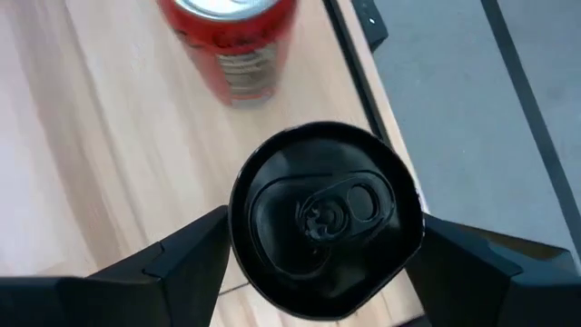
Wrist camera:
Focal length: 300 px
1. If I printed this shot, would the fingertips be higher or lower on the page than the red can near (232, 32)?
Lower
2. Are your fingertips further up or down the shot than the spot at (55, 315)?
Up
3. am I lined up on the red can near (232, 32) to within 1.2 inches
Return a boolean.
False
